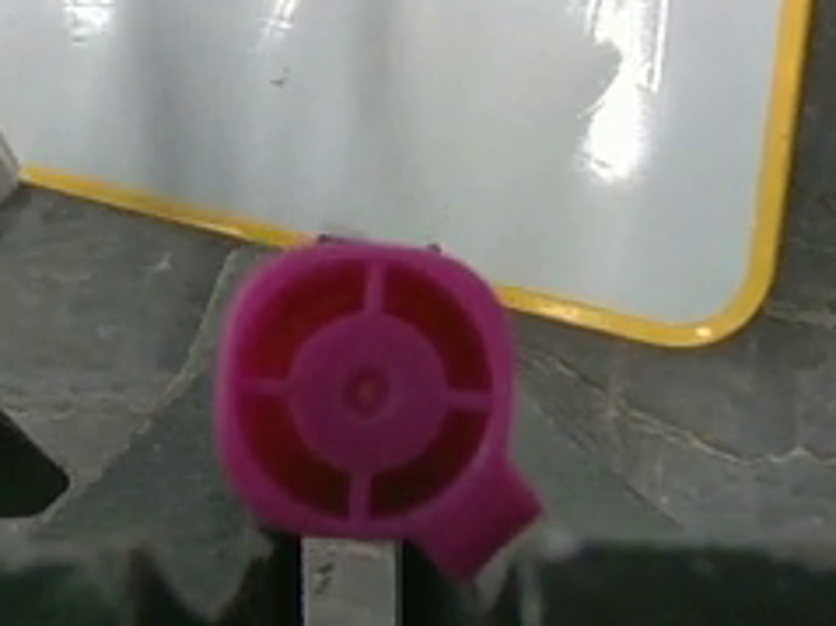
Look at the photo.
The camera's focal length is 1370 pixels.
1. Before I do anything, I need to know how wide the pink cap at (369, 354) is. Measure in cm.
1.5 cm
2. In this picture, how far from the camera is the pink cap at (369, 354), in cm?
It's 7.2 cm away.
